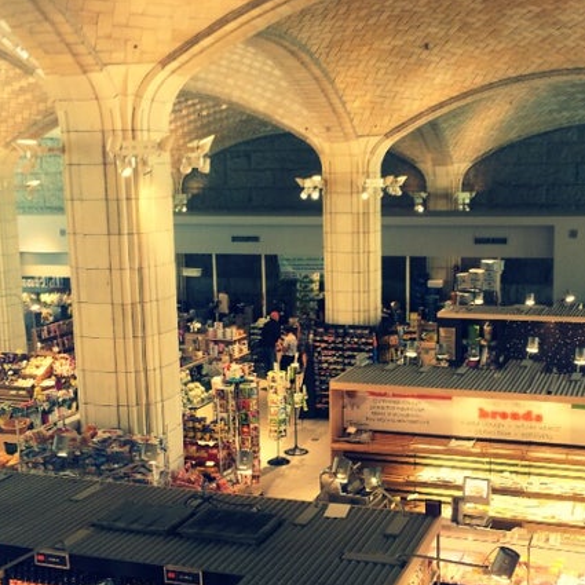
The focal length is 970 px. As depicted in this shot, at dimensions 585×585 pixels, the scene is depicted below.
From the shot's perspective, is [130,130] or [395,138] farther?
[395,138]

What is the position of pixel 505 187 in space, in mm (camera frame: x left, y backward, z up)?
(-5341, -24328, 2618)

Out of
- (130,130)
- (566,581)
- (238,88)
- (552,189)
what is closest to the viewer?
(566,581)

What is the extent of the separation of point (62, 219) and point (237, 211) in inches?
148

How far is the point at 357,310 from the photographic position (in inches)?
652

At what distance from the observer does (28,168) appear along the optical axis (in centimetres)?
1026

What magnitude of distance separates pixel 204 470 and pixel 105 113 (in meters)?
4.30

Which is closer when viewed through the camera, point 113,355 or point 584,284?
point 113,355

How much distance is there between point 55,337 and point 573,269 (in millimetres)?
9969

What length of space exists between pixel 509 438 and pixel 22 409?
5.72 m

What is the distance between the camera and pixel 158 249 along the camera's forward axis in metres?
10.3

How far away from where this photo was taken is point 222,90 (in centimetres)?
1696

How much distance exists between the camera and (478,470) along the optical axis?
33.4ft

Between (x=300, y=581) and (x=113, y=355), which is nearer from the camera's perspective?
(x=300, y=581)

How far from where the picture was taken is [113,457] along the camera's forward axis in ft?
32.0

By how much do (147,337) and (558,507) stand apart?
4.54 metres

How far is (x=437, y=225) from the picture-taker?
19617 millimetres

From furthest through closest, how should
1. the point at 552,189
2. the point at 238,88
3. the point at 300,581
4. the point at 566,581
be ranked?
the point at 552,189 → the point at 238,88 → the point at 566,581 → the point at 300,581

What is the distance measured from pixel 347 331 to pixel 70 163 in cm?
742

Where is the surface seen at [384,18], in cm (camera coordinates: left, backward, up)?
(-123, -1315, 365)

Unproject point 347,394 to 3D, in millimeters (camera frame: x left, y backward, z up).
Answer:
(-611, -10770, -1131)

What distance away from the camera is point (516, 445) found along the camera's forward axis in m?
10.1

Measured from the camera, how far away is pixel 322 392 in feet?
54.6
